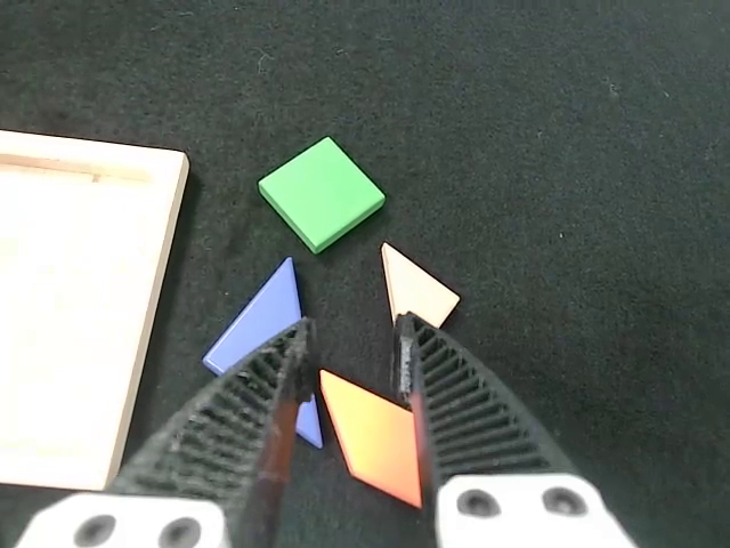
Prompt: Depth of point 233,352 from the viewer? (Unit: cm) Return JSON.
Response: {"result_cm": 17.3}

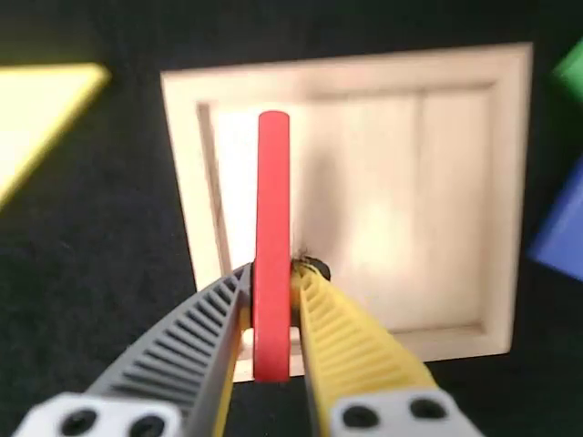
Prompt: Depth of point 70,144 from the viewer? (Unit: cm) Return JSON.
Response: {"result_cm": 14.1}

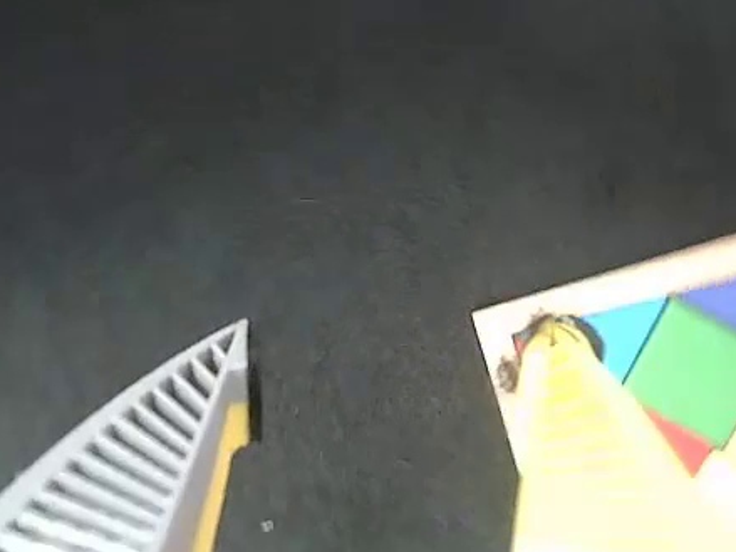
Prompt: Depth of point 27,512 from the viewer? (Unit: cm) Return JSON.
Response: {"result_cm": 8.4}

